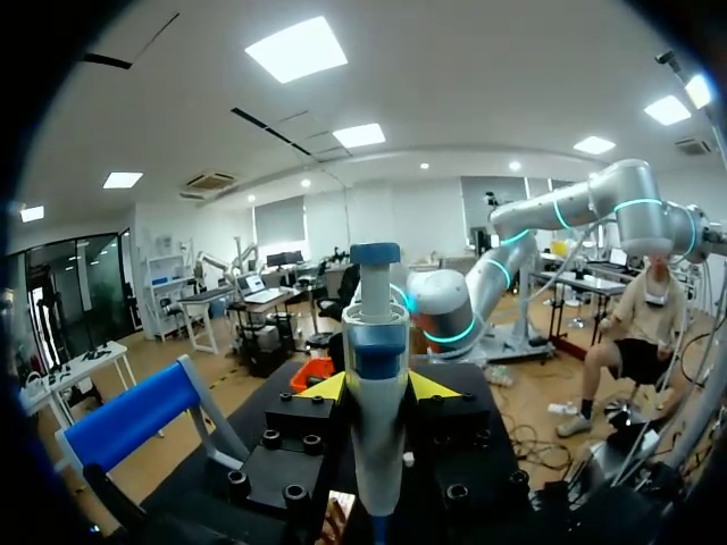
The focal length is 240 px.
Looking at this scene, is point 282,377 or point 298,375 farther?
point 282,377

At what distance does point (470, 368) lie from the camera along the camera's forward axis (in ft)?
2.25

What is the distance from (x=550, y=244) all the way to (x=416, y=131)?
345.5cm

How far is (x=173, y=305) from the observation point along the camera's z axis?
119.61 inches

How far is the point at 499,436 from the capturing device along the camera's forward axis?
1.250ft

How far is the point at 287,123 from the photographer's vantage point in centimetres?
212.0

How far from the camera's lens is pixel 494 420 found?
1.424ft

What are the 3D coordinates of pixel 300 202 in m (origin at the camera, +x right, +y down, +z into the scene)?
(-1.827, -1.989, 5.468)

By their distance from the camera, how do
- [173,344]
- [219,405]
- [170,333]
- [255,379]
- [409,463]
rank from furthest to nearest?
1. [170,333]
2. [173,344]
3. [255,379]
4. [219,405]
5. [409,463]

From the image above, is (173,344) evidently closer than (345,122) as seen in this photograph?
No

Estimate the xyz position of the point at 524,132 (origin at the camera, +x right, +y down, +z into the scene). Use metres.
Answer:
(2.073, -2.115, 2.382)

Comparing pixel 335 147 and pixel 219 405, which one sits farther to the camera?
pixel 335 147

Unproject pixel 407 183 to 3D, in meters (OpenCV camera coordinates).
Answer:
(0.710, -2.234, 4.998)

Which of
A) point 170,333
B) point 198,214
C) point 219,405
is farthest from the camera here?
point 198,214

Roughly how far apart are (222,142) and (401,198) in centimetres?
386.3

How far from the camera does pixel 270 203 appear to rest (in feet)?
18.34

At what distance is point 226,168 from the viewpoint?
2.91 meters

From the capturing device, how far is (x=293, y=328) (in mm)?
2954

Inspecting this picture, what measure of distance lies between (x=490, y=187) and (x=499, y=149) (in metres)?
1.78

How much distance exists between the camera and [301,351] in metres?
2.62

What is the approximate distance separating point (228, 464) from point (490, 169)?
545.1 cm

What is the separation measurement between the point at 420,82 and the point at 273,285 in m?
5.05

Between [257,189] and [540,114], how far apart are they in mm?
4851
